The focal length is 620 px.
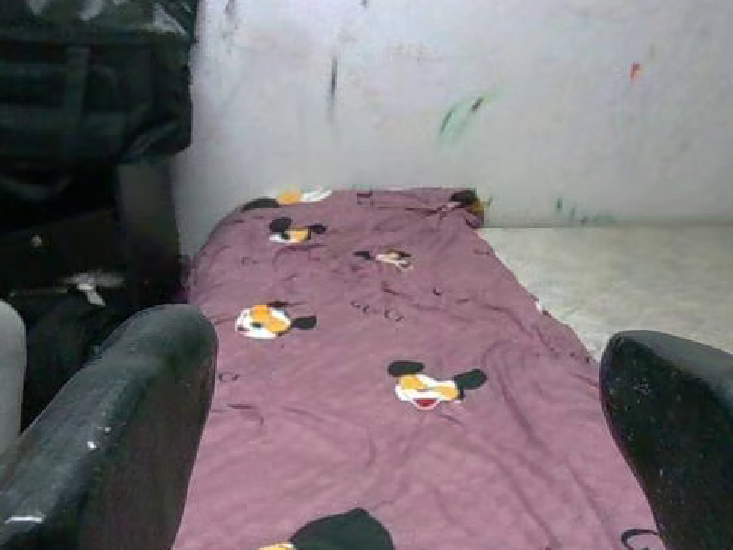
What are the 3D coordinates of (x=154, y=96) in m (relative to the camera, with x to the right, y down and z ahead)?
(-0.366, -0.306, 1.084)

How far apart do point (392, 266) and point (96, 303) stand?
572 mm

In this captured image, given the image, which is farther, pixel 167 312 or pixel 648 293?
pixel 648 293

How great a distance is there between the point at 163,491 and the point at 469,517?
0.578 metres

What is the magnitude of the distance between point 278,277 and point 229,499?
565mm

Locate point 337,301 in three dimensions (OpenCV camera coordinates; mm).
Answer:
(-50, 47, 1070)

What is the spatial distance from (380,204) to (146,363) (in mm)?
1402

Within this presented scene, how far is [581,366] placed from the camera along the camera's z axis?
2.877ft

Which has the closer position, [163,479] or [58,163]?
[163,479]

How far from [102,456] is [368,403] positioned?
0.750 metres

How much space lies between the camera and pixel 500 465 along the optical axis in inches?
26.42

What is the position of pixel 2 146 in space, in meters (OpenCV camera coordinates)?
(-0.602, -0.211, 1.037)

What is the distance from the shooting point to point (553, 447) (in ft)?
2.289

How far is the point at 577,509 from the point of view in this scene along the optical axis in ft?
1.966

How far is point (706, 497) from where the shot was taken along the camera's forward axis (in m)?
0.073

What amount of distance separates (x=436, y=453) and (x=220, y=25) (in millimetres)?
1082

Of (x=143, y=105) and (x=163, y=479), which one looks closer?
(x=163, y=479)

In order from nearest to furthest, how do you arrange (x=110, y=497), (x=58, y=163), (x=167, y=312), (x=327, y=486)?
1. (x=110, y=497)
2. (x=167, y=312)
3. (x=327, y=486)
4. (x=58, y=163)

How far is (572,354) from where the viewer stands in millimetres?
908

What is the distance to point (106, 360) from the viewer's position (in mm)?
76

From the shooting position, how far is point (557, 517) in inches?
23.32

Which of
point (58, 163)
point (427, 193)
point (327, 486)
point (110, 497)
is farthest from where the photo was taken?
point (427, 193)

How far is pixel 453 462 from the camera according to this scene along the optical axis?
0.678 m
